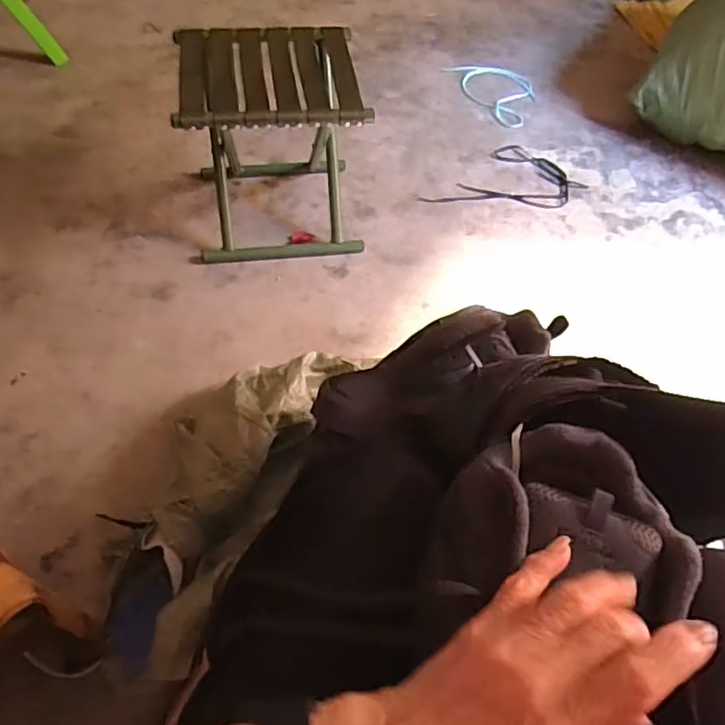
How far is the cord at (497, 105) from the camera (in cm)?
150.2
